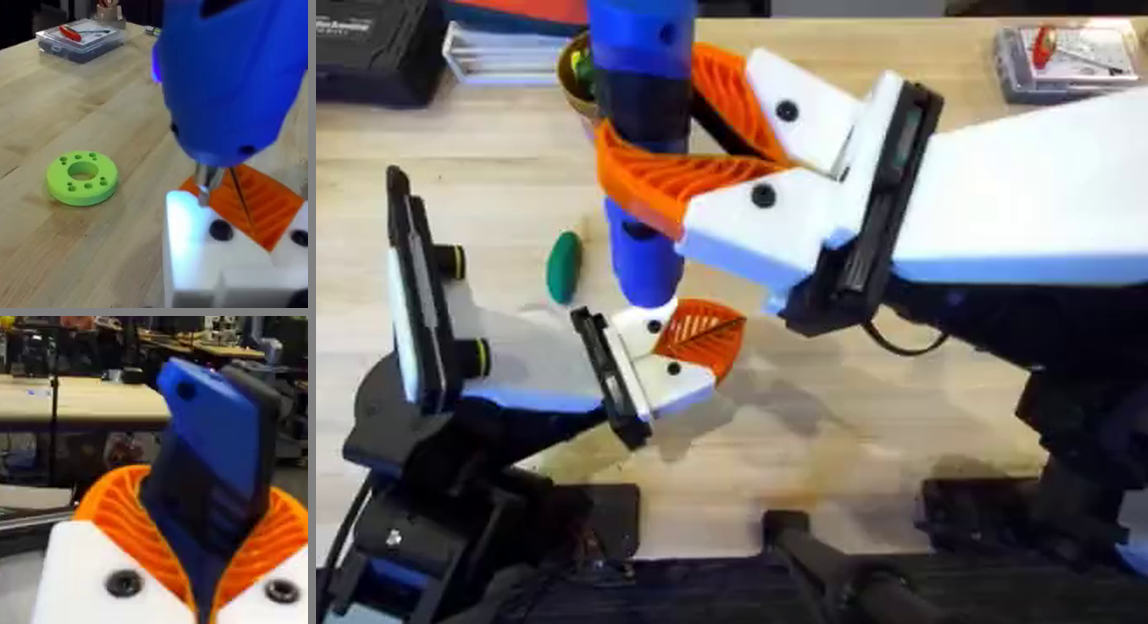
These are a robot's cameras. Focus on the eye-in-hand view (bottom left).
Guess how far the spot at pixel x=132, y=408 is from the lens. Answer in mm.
2701 millimeters.

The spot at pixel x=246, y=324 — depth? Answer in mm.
4476 millimeters.

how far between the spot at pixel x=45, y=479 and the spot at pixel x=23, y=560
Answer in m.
2.397 meters.

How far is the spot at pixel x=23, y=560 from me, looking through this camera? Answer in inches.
12.1 inches.

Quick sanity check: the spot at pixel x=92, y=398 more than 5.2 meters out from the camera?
No.

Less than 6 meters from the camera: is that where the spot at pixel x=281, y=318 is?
Yes.

